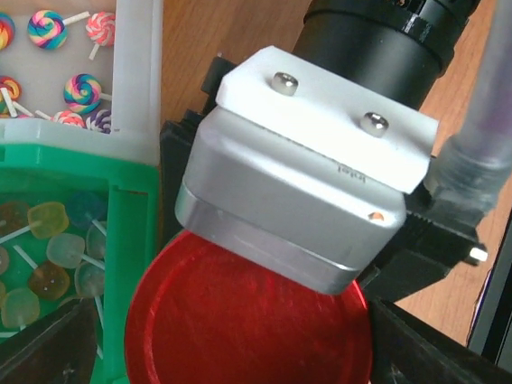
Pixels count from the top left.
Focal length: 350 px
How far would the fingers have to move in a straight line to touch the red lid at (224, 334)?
Approximately 0.006 m
